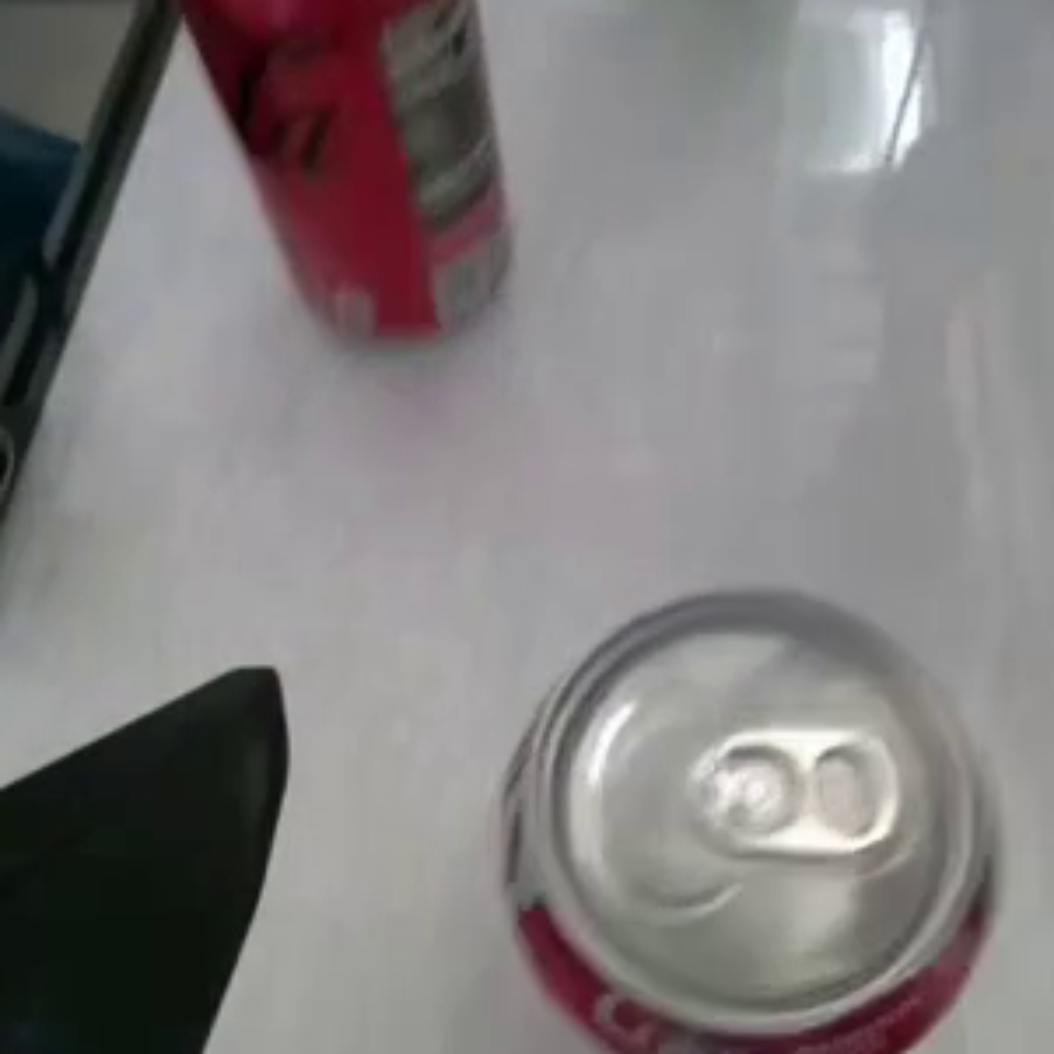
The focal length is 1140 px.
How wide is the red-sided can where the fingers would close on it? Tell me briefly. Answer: Roughly 6.1 cm.
